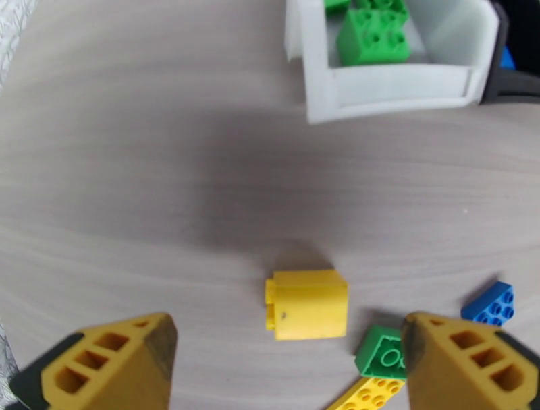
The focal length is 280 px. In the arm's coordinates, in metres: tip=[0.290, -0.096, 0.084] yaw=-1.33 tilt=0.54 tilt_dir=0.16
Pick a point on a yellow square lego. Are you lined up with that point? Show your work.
Yellow square lego: at (307, 303)
Spot straight below the gripper: (282, 297)
Error right in the image ≈ 0.014 m
Error up in the image ≈ -0.003 m
Image right, in the arm's axes = (cos(yaw), sin(yaw)) = (cos(-1.33), sin(-1.33)) = (0.238, -0.971)
Image up, in the arm's axes = (-sin(yaw), cos(yaw)) = (0.971, 0.238)
Move = error right × image right + error up × image up = 0.014 × (0.238, -0.971) + (-0.003) × (0.971, 0.238) = (0.000, -0.014) m
New position = tip + move = (0.290, -0.096) + (0.000, -0.014) = (0.290, -0.110) m
Length of the move = √(0.000² + (-0.014)²) = 0.014 m
Lined up (within 0.02 m)? 0.014 < 0.02, so yes
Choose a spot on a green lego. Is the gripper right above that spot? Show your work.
Green lego: at (382, 351)
Spot straight below the gripper: (282, 297)
Error right in the image ≈ 0.064 m
Error up in the image ≈ -0.045 m
Image right, in the arm's axes = (cos(yaw), sin(yaw)) = (cos(-1.33), sin(-1.33)) = (0.238, -0.971)
Image up, in the arm's axes = (-sin(yaw), cos(yaw)) = (0.971, 0.238)
Move = error right × image right + error up × image up = 0.064 × (0.238, -0.971) + (-0.045) × (0.971, 0.238) = (-0.028, -0.073) m
New position = tip + move = (0.290, -0.096) + (-0.028, -0.073) = (0.262, -0.169) m
Length of the move = √((-0.028)² + (-0.073)²) = 0.078 m
Lined up (within 0.02 m)? 0.078 ≥ 0.02, so no
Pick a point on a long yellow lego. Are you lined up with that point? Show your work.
Long yellow lego: at (367, 394)
Spot straight below the gripper: (282, 297)
Error right in the image ≈ 0.063 m
Error up in the image ≈ -0.089 m
Image right, in the arm's axes = (cos(yaw), sin(yaw)) = (cos(-1.33), sin(-1.33)) = (0.238, -0.971)
Image up, in the arm's axes = (-sin(yaw), cos(yaw)) = (0.971, 0.238)
Move = error right × image right + error up × image up = 0.063 × (0.238, -0.971) + (-0.089) × (0.971, 0.238) = (-0.071, -0.082) m
New position = tip + move = (0.290, -0.096) + (-0.071, -0.082) = (0.219, -0.178) m
Length of the move = √((-0.071)² + (-0.082)²) = 0.108 m
Lined up (within 0.02 m)? 0.108 ≥ 0.02, so no
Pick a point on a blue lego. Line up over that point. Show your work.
Blue lego: at (490, 303)
Spot straight below the gripper: (282, 297)
Error right in the image ≈ 0.160 m
Error up in the image ≈ -0.028 m
Image right, in the arm's axes = (cos(yaw), sin(yaw)) = (cos(-1.33), sin(-1.33)) = (0.238, -0.971)
Image up, in the arm's axes = (-sin(yaw), cos(yaw)) = (0.971, 0.238)
Move = error right × image right + error up × image up = 0.160 × (0.238, -0.971) + (-0.028) × (0.971, 0.238) = (0.011, -0.162) m
New position = tip + move = (0.290, -0.096) + (0.011, -0.162) = (0.301, -0.258) m
Length of the move = √(0.011² + (-0.162)²) = 0.162 m
Already lined up (within 0.02 m)? 0.162 ≥ 0.02, so no
